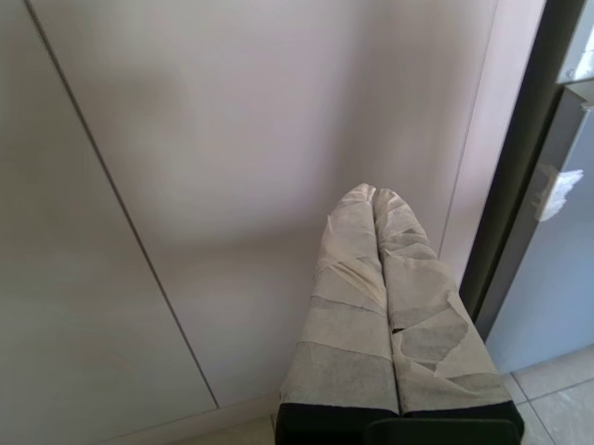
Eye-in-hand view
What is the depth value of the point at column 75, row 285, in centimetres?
Depth: 61.5 centimetres.

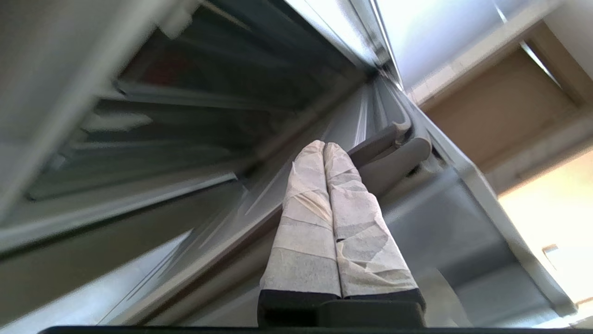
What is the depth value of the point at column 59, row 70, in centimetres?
Depth: 19.6 centimetres.

